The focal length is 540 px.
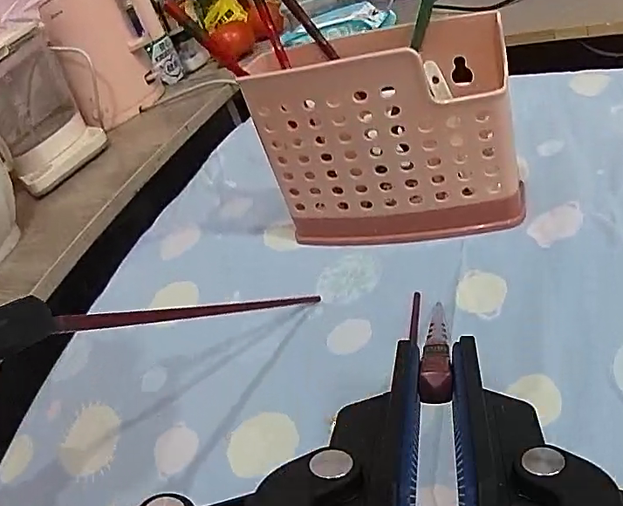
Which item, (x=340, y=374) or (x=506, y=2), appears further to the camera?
(x=506, y=2)

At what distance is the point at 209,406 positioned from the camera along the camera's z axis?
0.348 metres

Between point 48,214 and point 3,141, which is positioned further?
point 3,141

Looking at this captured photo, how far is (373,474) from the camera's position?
0.260 ft

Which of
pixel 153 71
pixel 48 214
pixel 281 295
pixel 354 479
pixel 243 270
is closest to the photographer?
pixel 354 479

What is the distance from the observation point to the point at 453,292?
0.341m

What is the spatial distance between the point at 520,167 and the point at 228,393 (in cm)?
29.1

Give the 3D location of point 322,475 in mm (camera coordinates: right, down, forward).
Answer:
(0, 33, 76)

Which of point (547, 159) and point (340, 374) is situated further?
point (547, 159)

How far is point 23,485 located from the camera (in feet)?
1.154

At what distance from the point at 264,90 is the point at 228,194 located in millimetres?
206

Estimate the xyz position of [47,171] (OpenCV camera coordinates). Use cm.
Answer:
(-37.5, -10.5, 68.8)

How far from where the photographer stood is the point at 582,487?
6.4 centimetres

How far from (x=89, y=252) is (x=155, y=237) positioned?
0.087 meters

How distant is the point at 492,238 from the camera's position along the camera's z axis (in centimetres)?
36.7

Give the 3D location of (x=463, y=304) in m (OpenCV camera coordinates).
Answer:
(0.095, 0.033, 0.329)

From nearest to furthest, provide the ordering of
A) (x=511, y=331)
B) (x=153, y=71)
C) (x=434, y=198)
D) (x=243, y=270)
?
1. (x=511, y=331)
2. (x=434, y=198)
3. (x=243, y=270)
4. (x=153, y=71)

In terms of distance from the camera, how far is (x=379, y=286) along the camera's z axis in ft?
1.222

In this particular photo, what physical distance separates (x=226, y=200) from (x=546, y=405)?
1.250ft

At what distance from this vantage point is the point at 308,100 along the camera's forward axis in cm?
36.2

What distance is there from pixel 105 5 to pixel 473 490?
0.858 meters

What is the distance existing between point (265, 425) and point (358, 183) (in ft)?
0.590

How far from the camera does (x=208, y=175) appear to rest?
24.00 inches
